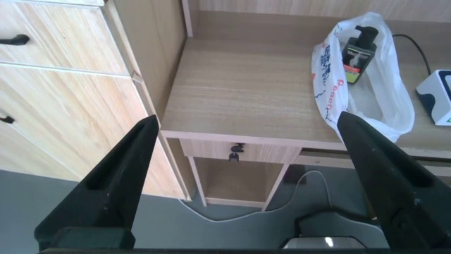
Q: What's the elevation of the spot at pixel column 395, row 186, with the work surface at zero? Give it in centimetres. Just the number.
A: 33.1
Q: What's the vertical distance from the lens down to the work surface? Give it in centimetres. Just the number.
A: 41.3
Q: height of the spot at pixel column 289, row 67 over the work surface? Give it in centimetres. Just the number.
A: 0.0
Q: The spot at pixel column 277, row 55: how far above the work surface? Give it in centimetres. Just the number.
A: 0.0
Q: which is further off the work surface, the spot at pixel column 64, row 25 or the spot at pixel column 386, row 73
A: spot at pixel column 64, row 25
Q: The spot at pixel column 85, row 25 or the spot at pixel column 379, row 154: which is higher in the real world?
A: spot at pixel column 379, row 154
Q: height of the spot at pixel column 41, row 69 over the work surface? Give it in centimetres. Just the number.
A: 10.0
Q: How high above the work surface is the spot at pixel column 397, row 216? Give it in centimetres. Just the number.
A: 32.6
